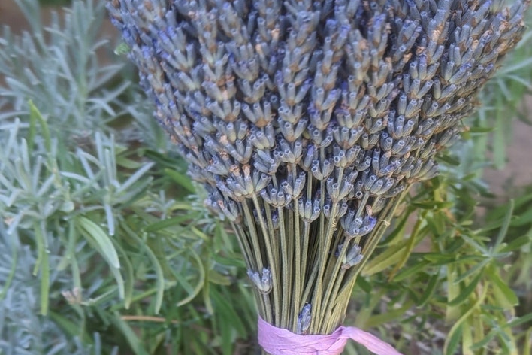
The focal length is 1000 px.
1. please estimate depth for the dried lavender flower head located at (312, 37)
279 millimeters.
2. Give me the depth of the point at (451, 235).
421 millimeters.
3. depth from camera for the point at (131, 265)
432 millimeters.
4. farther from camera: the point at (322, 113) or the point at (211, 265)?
The point at (211, 265).
